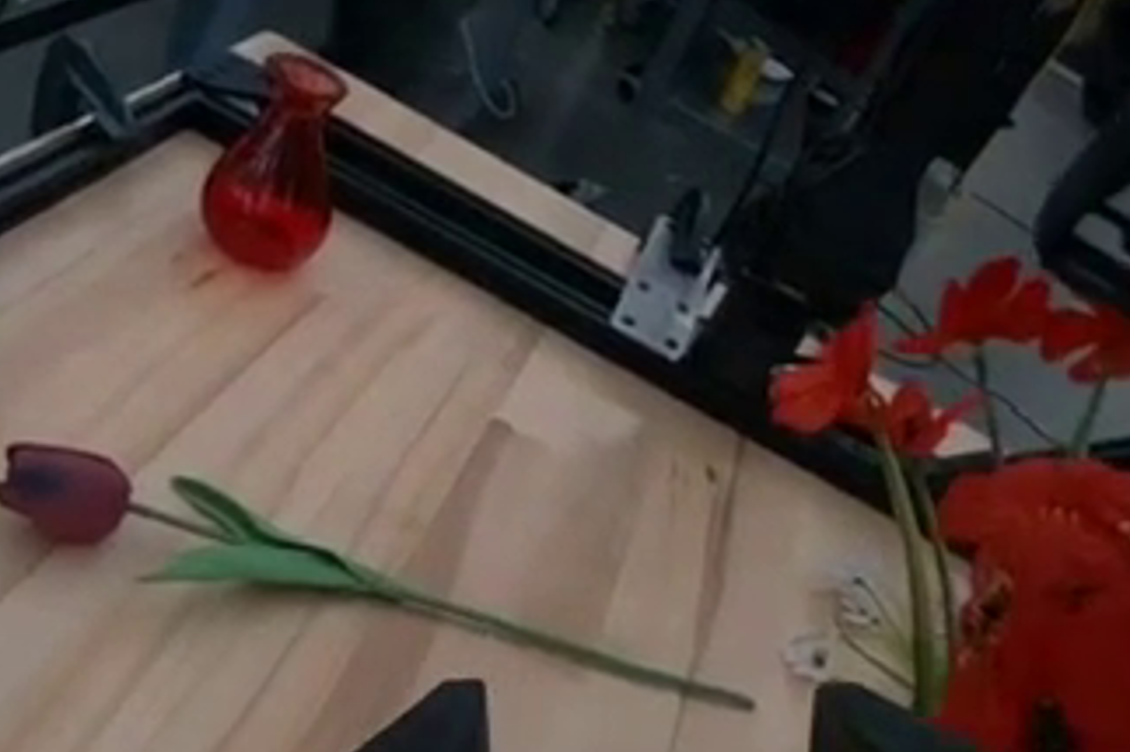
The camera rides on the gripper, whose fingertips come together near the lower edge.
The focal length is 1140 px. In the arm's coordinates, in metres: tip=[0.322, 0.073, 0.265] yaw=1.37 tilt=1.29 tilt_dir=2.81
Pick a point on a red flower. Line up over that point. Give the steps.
Red flower: at (61, 487)
Spot straight below the gripper: below the picture
Offset right in the picture ≈ -0.115 m
Offset up in the picture ≈ 0.271 m
Picture right, in the arm's axes = (cos(yaw), sin(yaw)) = (cos(1.37), sin(1.37)) = (0.199, 0.980)
Picture up, in the arm's axes = (-sin(yaw), cos(yaw)) = (-0.980, 0.199)
Move = offset right · picture right + offset up · picture up = -0.115 · (0.199, 0.980) + 0.271 · (-0.980, 0.199) = (-0.288, -0.059) m
New position = tip + move = (0.322, 0.073) + (-0.288, -0.059) = (0.034, 0.014) m
Distance to move = √((-0.288)² + (-0.059)²) = 0.294 m
Lined up already (within 0.02 m)? 0.294 ≥ 0.02, so no
